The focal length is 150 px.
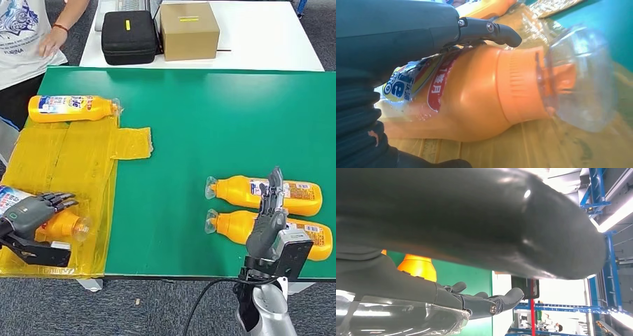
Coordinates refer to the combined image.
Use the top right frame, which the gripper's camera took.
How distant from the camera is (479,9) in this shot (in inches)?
17.08
